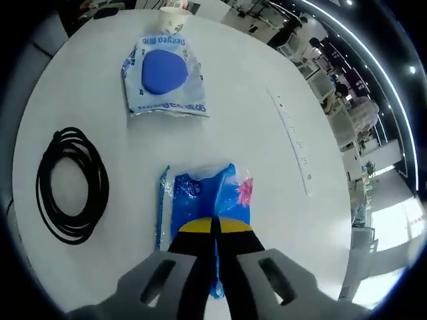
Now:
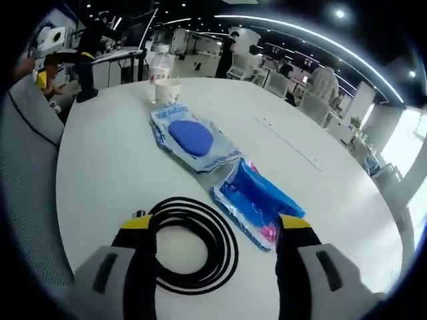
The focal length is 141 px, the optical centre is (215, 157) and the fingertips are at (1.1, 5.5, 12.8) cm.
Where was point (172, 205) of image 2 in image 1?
[73, 137]
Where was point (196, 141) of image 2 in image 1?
[162, 75]
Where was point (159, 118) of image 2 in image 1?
[144, 43]
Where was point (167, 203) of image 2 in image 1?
[69, 132]
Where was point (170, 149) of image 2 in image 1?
[125, 75]
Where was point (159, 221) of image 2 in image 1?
[65, 148]
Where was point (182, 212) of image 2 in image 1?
[77, 149]
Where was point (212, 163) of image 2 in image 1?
[152, 106]
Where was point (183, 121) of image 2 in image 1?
[167, 52]
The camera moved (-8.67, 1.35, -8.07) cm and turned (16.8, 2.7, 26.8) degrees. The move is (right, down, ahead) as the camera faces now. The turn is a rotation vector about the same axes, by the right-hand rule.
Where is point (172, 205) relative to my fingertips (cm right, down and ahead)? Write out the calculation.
In image 1: (73, 137)
Lens distortion: too large to triangulate
Depth ~ 16.4 cm
Right of the camera ~ -5.4 cm
Down from the camera ~ 6.1 cm
Offset = (right, down, depth) - fingertips = (-5.4, 6.1, 16.4) - (1.1, 5.5, 12.8) = (-6.5, 0.6, 3.6) cm
Between the fingers? no
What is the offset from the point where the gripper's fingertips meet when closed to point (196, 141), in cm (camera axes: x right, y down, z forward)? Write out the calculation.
In image 1: (162, 75)
Lens distortion: too large to triangulate
Depth ~ 27.2 cm
Right of the camera ~ -3.8 cm
Down from the camera ~ -3.2 cm
Offset = (right, down, depth) - fingertips = (-3.8, -3.2, 27.2) - (1.1, 5.5, 12.8) = (-4.9, -8.7, 14.4) cm
Between the fingers? no
